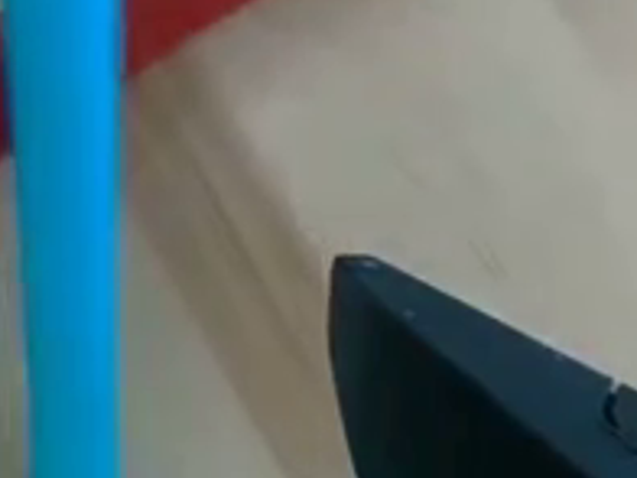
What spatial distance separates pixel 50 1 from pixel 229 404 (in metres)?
0.06

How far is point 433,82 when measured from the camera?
0.15m

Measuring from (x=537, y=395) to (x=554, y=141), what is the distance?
75 mm

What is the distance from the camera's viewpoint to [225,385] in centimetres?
14.4

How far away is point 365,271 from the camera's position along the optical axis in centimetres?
10.6

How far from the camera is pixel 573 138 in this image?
0.15 m

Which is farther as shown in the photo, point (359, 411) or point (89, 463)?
point (89, 463)

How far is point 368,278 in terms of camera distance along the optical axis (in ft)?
0.34

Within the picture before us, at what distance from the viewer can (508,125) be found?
14.9 cm

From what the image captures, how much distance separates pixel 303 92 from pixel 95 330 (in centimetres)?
4.3

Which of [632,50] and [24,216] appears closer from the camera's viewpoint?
[24,216]

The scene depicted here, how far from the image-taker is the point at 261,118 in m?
0.14

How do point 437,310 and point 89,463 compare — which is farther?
point 89,463

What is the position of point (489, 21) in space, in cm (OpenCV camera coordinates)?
(2.2, -2.9, 14.7)

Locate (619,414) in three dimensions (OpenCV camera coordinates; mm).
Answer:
(20, 12, 80)

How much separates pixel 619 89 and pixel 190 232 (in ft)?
0.20

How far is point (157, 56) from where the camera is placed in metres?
0.13

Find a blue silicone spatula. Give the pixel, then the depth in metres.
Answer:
(40, 14), 0.108 metres
